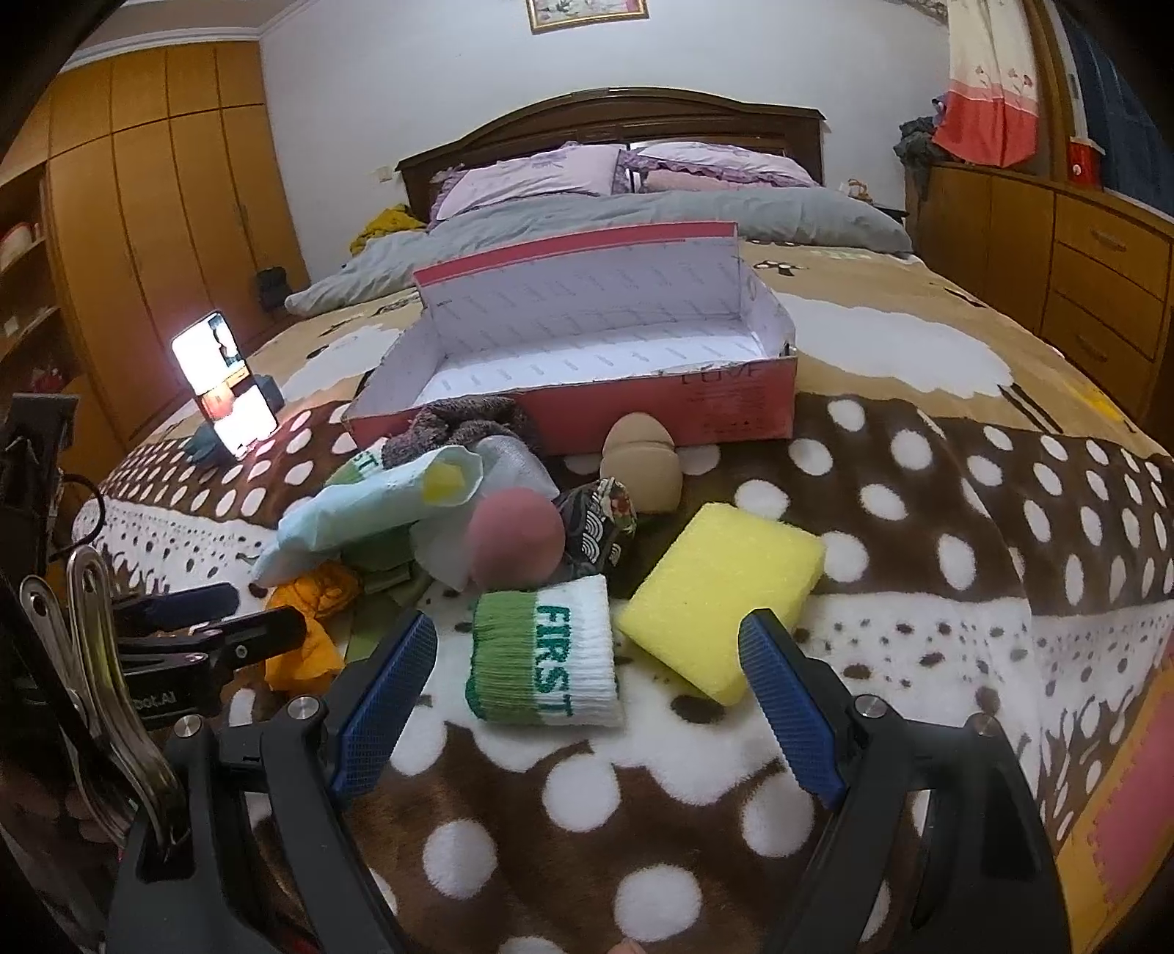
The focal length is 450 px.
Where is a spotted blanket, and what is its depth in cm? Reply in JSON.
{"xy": [968, 409], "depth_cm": 24.2}
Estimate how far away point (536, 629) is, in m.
0.146
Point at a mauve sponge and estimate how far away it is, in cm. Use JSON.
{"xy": [515, 538], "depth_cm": 16.3}
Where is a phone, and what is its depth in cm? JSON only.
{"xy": [230, 398], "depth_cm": 35.9}
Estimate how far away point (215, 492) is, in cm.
32.6
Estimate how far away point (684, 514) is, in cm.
21.4
